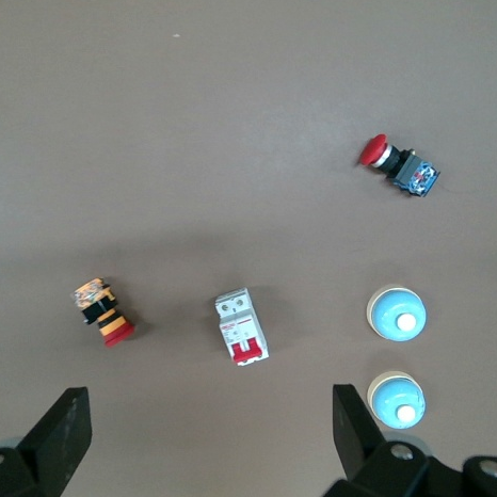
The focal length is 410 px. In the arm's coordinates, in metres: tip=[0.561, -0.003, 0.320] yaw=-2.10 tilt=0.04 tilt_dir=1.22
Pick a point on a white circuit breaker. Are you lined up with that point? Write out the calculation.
White circuit breaker: at (239, 323)
Going straight down, the gripper lands at: (237, 259)
Gap right in the picture ≈ 0.004 m
Gap up in the picture ≈ -0.057 m
Picture right, in the arm's axes = (cos(yaw), sin(yaw)) = (cos(-2.10), sin(-2.10)) = (-0.505, -0.863)
Picture up, in the arm's axes = (-sin(yaw), cos(yaw)) = (0.863, -0.505)
Move = gap right × picture right + gap up × picture up = 0.004 × (-0.505, -0.863) + (-0.057) × (0.863, -0.505) = (-0.051, 0.025) m
Goal = tip + move = (0.561, -0.003) + (-0.051, 0.025) = (0.510, 0.022) m
Distance to move = √((-0.051)² + 0.025²) = 0.057 m
Lined up (within 0.02 m)? 0.057 ≥ 0.02, so no
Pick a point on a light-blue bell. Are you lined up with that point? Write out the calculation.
Light-blue bell: at (396, 310)
Going straight down, the gripper lands at: (237, 259)
Gap right in the picture ≈ 0.177 m
Gap up in the picture ≈ -0.054 m
Picture right, in the arm's axes = (cos(yaw), sin(yaw)) = (cos(-2.10), sin(-2.10)) = (-0.505, -0.863)
Picture up, in the arm's axes = (-sin(yaw), cos(yaw)) = (0.863, -0.505)
Move = gap right × picture right + gap up × picture up = 0.177 × (-0.505, -0.863) + (-0.054) × (0.863, -0.505) = (-0.136, -0.125) m
Goal = tip + move = (0.561, -0.003) + (-0.136, -0.125) = (0.425, -0.128) m
Distance to move = √((-0.136)² + (-0.125)²) = 0.185 m
Lined up (within 0.02 m)? 0.185 ≥ 0.02, so no
